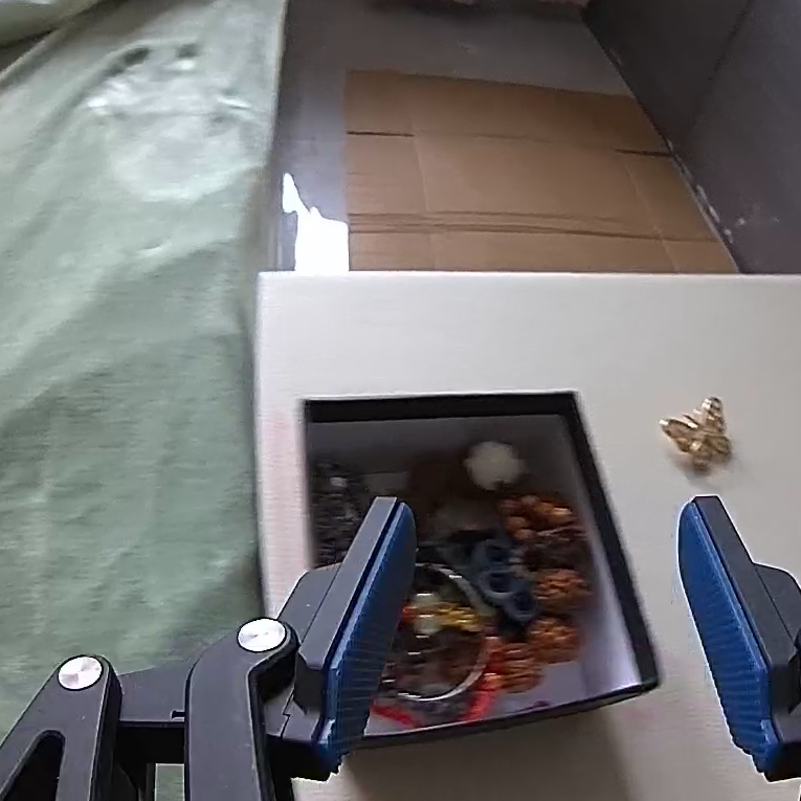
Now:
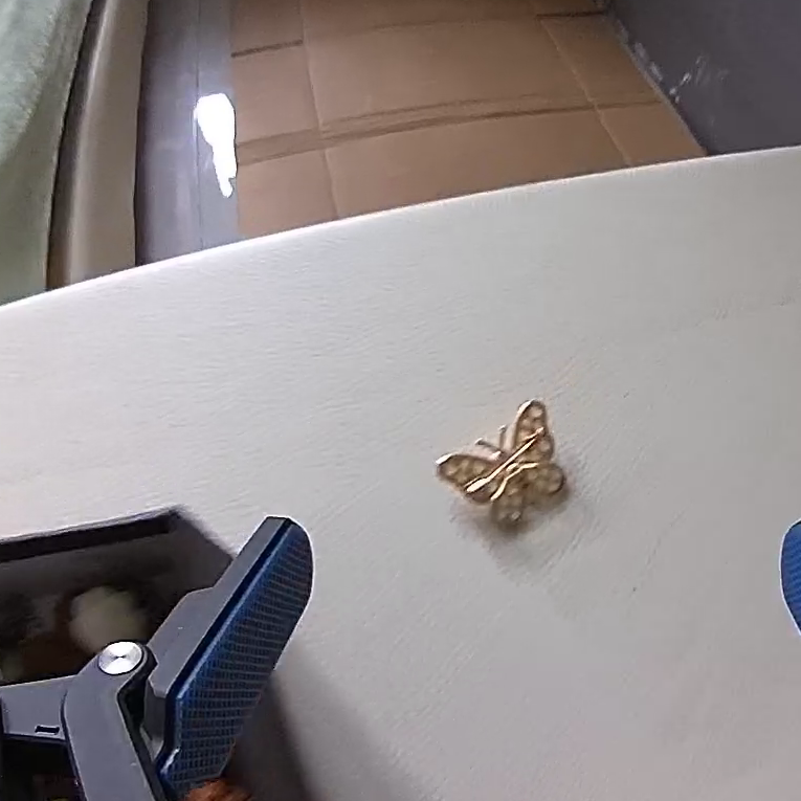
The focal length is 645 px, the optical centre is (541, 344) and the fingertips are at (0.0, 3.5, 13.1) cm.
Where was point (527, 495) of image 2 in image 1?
[710, 452]
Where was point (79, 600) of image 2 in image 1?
[476, 447]
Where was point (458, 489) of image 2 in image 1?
[672, 440]
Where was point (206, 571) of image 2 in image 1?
[562, 444]
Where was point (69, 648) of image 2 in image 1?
[458, 484]
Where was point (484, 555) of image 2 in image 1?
[686, 482]
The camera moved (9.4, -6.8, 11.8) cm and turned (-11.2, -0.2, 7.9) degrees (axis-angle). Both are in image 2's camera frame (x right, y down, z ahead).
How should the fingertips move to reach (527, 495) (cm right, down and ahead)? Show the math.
Match in image 1: (710, 452)
Lens distortion: small
With the camera's turn undone = (710, 452) rotated by (11.2, 0.2, -7.9) degrees = (715, 301)
Disparity in y = 301 − 495 = -194 px
Pixels from centre = 301 − 344 = -43 px
Depth = (focal length × move down − pixels from centre × move ahead) ÷ disparity = (645 × (-6.8) − (-43) × 11.8) ÷ (-194) = (-4386 − (-507.4)) ÷ (-194) = -3878.6 ÷ (-194) = 20.0 cm
Right of the camera = (x − centre x) × depth ÷ focal length = (527 − 541) × 20.0 ÷ 645 = -0.4 cm
Down from the camera = (y − centre y) × depth ÷ focal length = (495 − 344) × 20.0 ÷ 645 = 4.7 cm
From the fingertips = (right, down, depth) − fingertips = (-0.4, 4.7, 20.0) − (0.0, 3.5, 13.1) = (-0.4, 1.2, 6.9) cm
Is that point where the fingertips would close? no
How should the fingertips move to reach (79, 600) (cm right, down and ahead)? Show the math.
Match in image 1: (476, 447)
Lens distortion: too large to triangulate
Depth ≈ 11.9 cm
Right of the camera ≈ -11.4 cm
Down from the camera ≈ 6.3 cm
From the fingertips = (right, down, depth) − fingertips = (-11.4, 6.3, 11.9) − (0.0, 3.5, 13.1) = (-11.4, 2.8, -1.2) cm
Is that point where the fingertips would close? no
